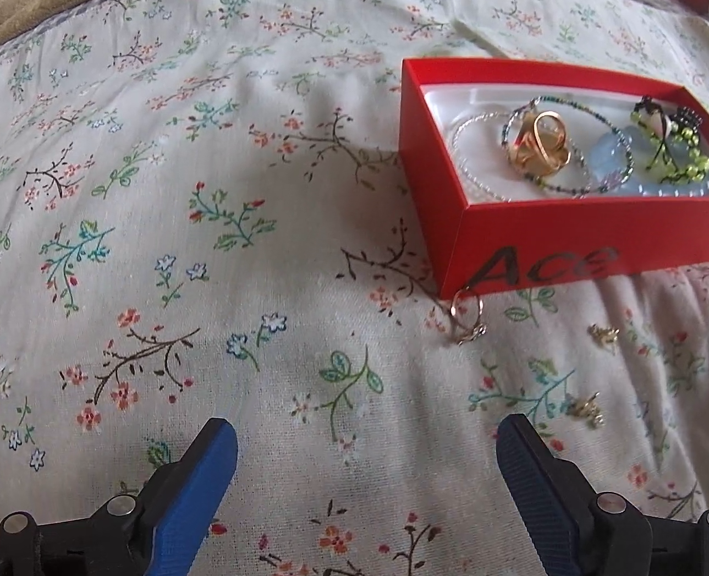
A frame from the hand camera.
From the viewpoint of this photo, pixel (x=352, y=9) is 13 inches away.
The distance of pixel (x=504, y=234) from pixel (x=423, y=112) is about 2 inches.
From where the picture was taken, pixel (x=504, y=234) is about 5 inches away.
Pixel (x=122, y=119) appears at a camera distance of 9 inches.
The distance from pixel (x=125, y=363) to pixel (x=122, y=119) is 7 inches.
